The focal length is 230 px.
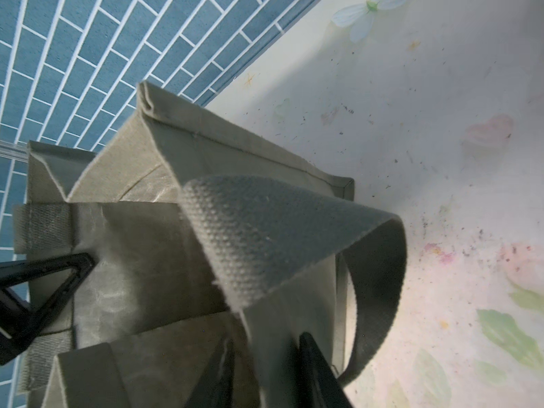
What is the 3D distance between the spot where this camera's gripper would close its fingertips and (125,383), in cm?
13.3

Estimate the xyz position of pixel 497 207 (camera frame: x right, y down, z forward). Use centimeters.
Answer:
(22.7, 0.4, 24.4)

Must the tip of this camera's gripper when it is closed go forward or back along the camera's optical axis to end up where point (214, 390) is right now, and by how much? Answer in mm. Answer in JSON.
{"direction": "back", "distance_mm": 30}

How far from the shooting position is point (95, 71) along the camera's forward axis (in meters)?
0.520

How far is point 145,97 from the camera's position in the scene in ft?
0.248

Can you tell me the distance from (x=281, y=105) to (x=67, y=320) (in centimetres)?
43.2

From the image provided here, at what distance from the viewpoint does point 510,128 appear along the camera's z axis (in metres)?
0.251

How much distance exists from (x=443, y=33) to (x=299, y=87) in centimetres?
20.5

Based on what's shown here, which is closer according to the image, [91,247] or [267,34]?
[91,247]

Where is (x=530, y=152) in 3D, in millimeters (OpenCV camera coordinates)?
(252, -47, 239)

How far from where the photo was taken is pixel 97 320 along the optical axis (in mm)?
237

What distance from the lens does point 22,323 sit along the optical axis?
0.629 feet

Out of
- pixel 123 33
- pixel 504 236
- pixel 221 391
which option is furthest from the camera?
pixel 123 33

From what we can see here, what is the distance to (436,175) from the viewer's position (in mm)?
280

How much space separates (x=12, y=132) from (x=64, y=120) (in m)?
0.154

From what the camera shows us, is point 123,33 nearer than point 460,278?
No

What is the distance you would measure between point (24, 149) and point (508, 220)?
1.087 m

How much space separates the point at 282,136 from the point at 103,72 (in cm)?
46.1

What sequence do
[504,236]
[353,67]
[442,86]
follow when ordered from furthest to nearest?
[353,67]
[442,86]
[504,236]

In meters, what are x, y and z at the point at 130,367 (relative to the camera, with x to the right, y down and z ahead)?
(-0.105, 0.112, 0.160)

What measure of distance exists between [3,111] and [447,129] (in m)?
0.952

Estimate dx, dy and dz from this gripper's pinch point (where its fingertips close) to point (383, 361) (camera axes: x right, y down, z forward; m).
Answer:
(0.135, 0.120, 0.179)

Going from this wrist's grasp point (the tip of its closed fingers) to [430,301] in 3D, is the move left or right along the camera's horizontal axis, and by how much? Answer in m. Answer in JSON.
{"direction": "right", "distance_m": 0.178}

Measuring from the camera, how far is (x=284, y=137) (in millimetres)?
427

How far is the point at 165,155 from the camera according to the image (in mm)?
70

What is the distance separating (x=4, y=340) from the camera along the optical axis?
0.585ft

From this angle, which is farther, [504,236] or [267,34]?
[267,34]
